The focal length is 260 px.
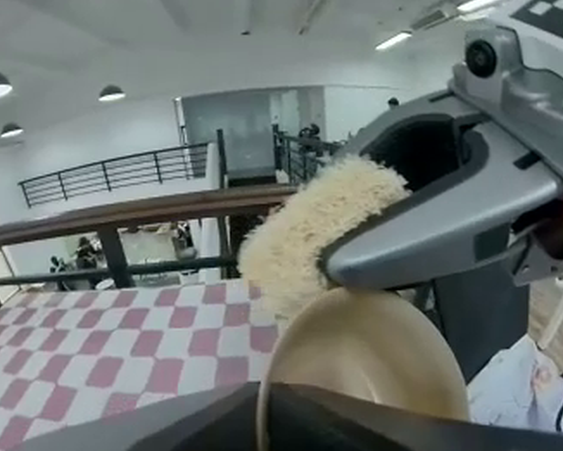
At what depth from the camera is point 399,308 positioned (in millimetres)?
131

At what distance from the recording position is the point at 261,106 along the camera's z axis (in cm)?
588.1

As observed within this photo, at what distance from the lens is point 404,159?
14.1 cm

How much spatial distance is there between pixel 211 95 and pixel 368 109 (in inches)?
149.64

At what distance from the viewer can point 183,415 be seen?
64 millimetres

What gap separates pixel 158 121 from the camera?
5.36 m

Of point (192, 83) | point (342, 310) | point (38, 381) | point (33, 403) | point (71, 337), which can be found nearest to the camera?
point (342, 310)

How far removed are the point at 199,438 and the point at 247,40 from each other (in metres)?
6.48

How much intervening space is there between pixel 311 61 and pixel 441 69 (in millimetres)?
3026

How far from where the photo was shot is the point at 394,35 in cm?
470.2

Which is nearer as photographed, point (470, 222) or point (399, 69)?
point (470, 222)

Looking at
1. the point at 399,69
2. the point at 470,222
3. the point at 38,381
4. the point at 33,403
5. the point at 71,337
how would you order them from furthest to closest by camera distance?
the point at 399,69
the point at 71,337
the point at 38,381
the point at 33,403
the point at 470,222

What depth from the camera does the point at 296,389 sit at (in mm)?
91

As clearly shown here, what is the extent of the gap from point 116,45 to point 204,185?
358.3 cm

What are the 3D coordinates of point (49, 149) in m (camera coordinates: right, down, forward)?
(-5.436, -1.973, 4.781)

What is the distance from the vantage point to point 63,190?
17.145 ft

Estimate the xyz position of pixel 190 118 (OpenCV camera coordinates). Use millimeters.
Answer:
(-2035, -2500, 5611)

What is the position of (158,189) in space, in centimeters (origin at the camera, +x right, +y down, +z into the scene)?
(-294.0, -91.9, 584.5)

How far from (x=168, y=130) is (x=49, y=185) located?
3406 mm

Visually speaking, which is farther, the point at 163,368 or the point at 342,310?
the point at 163,368

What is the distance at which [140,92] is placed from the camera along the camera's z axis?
497.8 cm

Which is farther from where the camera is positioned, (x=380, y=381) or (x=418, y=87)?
(x=418, y=87)

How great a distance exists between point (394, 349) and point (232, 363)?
1.341ft
